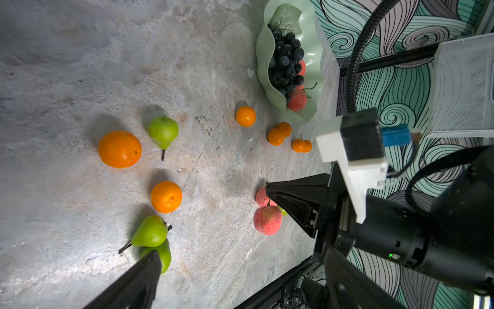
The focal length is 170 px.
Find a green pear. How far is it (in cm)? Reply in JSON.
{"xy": [150, 235], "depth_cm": 17.2}
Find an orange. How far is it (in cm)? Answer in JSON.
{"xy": [119, 148], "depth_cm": 14.8}
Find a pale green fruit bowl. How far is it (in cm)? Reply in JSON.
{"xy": [311, 44], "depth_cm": 38.3}
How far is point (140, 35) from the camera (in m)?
0.181
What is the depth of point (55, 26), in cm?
13.7
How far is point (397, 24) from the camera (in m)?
0.562
